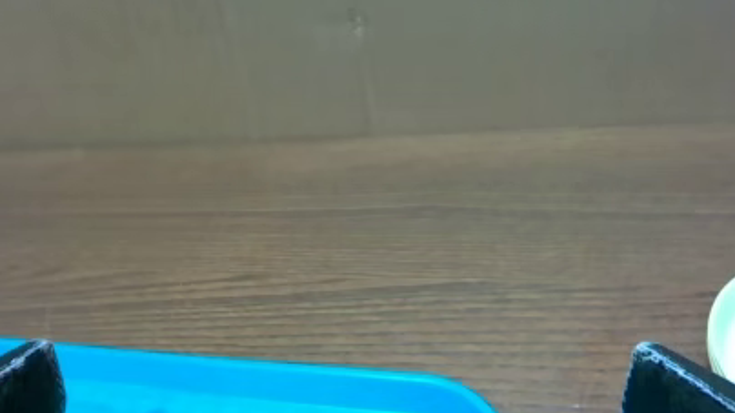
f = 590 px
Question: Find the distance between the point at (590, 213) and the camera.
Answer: Approx. 46.5cm.

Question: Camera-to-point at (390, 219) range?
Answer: Approx. 49.6cm.

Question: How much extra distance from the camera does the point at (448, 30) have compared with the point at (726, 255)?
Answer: Approx. 18.4cm.

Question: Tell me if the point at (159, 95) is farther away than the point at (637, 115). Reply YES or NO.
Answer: YES.

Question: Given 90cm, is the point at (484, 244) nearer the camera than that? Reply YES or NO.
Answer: YES.

